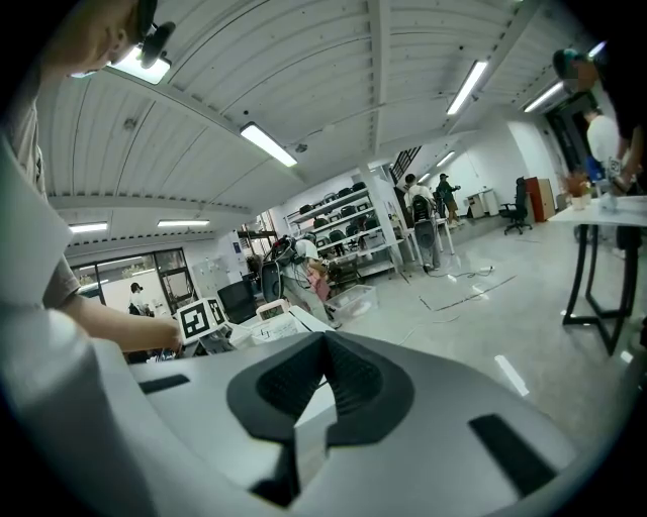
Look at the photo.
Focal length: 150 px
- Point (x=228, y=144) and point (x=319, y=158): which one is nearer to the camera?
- Point (x=228, y=144).
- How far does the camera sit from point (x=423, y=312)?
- 1.41 meters.
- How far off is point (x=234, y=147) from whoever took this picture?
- 1.76 meters.
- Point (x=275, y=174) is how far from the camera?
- 2.94 meters.
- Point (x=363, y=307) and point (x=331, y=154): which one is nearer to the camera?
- Point (x=363, y=307).
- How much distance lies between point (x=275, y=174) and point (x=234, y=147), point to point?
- 1.22 meters.
